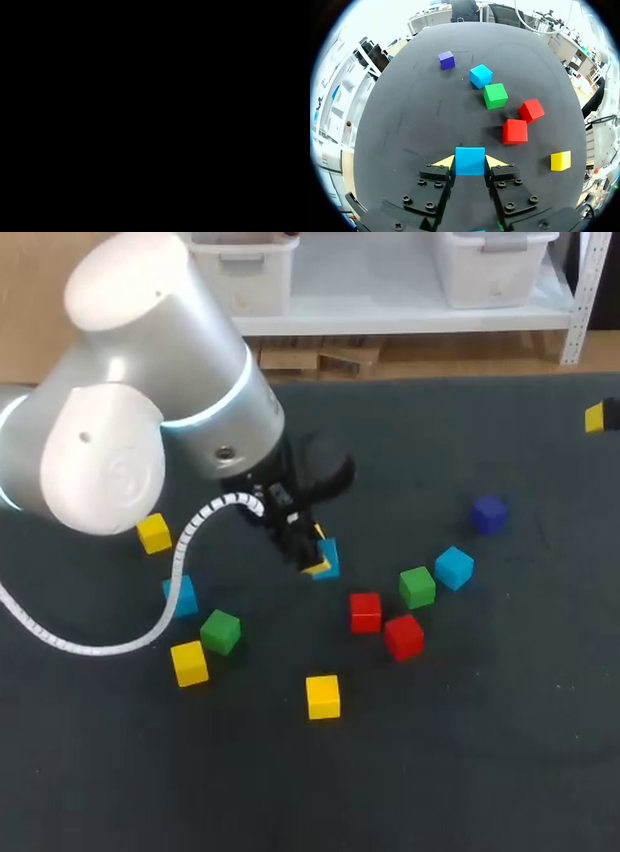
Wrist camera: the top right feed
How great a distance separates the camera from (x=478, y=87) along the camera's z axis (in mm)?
183

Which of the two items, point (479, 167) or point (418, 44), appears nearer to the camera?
point (479, 167)

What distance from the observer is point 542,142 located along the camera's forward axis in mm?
144

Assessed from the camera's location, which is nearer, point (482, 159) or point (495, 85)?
point (482, 159)

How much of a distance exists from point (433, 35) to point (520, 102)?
43.4cm

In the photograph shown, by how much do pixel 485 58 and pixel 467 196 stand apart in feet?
0.958

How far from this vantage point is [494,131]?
0.158 metres

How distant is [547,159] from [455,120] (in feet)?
0.592

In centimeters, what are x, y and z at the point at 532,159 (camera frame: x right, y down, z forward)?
(10.5, 6.9, 13.5)

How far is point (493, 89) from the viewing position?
15.1 centimetres

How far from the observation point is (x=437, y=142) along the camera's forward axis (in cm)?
15.5

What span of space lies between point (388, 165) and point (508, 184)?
211 mm

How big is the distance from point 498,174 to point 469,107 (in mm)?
125

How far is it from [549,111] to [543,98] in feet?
0.101

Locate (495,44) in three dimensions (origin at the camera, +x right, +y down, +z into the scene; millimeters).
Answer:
(83, -233, 253)

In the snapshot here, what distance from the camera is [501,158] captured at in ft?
0.465

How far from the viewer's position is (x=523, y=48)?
0.812 ft

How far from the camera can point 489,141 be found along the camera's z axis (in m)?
0.153

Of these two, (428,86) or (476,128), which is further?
(428,86)

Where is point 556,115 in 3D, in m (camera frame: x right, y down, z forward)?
(0.187, -0.005, 0.160)

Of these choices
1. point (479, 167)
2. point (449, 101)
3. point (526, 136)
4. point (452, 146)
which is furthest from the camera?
point (449, 101)

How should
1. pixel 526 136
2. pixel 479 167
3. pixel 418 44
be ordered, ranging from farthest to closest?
pixel 418 44
pixel 526 136
pixel 479 167

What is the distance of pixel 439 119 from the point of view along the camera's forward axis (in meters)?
0.169
